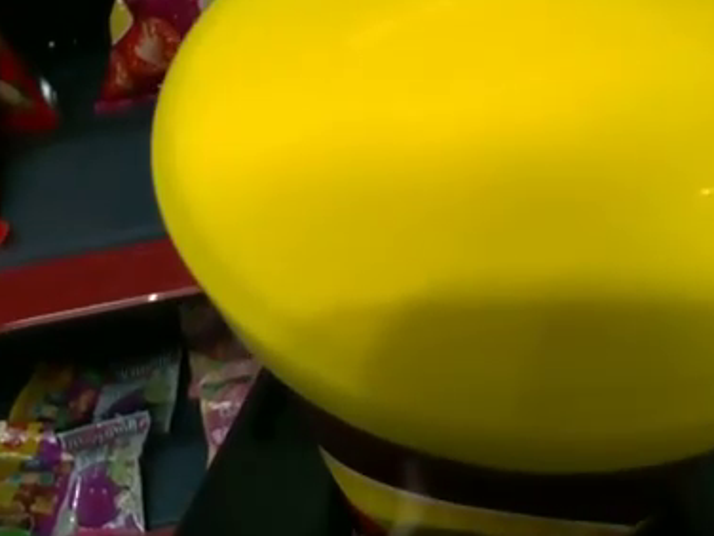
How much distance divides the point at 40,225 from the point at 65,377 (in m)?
0.486

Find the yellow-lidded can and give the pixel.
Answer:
(519, 175)

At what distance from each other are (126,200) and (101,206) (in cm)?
1.6

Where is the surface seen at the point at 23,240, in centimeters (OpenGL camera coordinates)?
(-21.6, 1.8, -42.9)

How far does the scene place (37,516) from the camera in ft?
2.359

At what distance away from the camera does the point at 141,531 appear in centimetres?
69.0

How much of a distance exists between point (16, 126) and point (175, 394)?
15.15 inches

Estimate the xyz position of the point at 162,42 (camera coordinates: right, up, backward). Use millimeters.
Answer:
(-150, 178, -508)

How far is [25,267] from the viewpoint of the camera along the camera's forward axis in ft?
1.360

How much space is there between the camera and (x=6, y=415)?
830mm

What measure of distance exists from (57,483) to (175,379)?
0.562 feet

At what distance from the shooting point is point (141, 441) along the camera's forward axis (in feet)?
2.436

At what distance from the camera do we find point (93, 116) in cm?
54.6

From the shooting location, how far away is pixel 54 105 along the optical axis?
0.555m

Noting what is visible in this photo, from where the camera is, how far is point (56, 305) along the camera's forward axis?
420 millimetres
